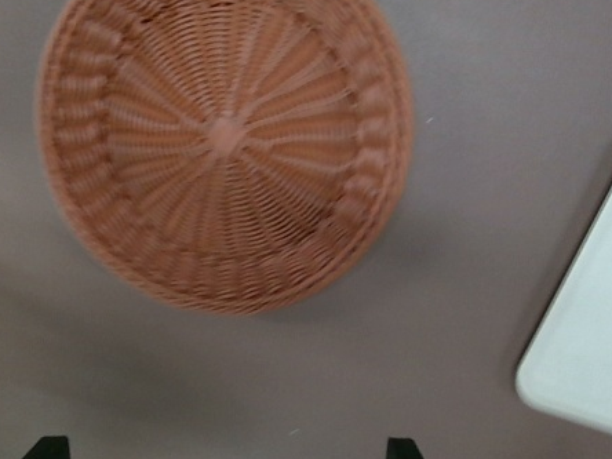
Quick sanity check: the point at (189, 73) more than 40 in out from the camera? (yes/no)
no

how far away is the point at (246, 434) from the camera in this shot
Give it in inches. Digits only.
21.3

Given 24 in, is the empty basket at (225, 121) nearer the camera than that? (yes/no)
yes

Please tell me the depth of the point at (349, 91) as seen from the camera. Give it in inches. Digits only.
17.4

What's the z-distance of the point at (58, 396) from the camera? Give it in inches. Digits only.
21.5

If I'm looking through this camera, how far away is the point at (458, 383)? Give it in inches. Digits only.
20.1

